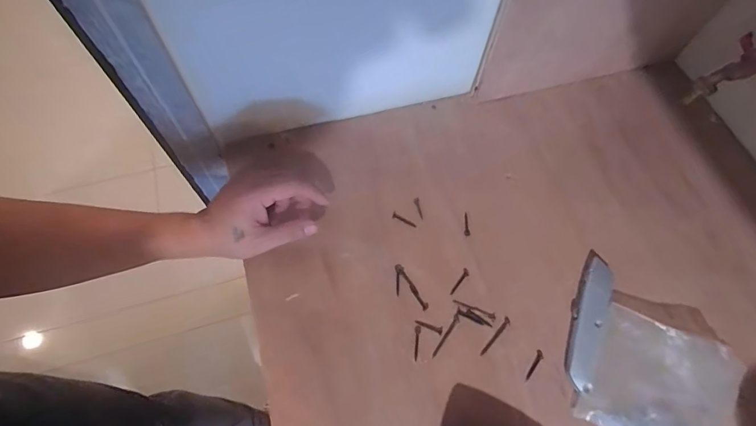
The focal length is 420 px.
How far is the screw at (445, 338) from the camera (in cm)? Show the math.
Endpoints: (457, 314), (432, 358)
Actual size ~ 5.5 cm
Size in the image = sqrt((457 - 432)**2 + (358 - 314)**2) = 51 px
Distance = focal length * actual size / size in the image = 420 * 5.5 / 51 = 45.3 cm
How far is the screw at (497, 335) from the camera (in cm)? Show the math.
Endpoints: (508, 317), (482, 355)
Actual size ~ 5.0 cm
Size in the image = sqrt((508 - 482)**2 + (355 - 317)**2) = 46 px
Distance = focal length * actual size / size in the image = 420 * 5.0 / 46 = 45.7 cm
